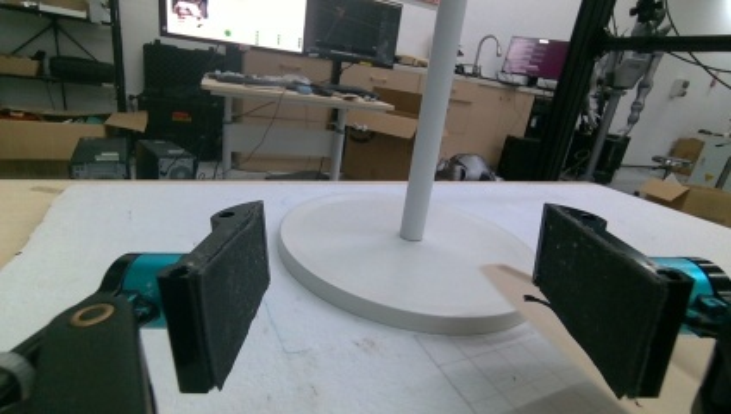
[INFO] nearest to cam (the spatula located at (518, 302)|the surface at (324, 154)): The spatula located at (518, 302)
[INFO] farther from camera (the surface at (556, 107) vs the surface at (604, 114)): The surface at (604, 114)
[INFO] excess range of the surface at (64, 62) relative to the surface at (330, 52): 0.8 m
[INFO] straight-line distance the spatula located at (518, 302) to the surface at (64, 62): 3.1 m
